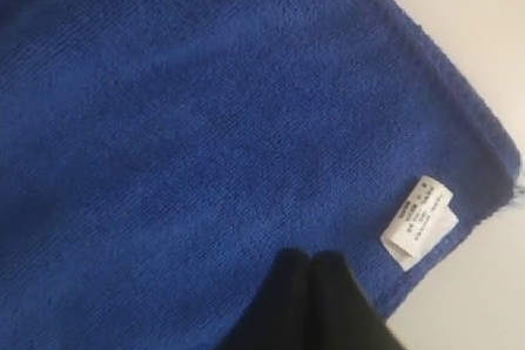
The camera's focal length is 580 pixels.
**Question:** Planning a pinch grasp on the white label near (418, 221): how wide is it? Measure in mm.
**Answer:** Roughly 19 millimetres.

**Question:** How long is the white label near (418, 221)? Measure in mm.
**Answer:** Roughly 30 millimetres.

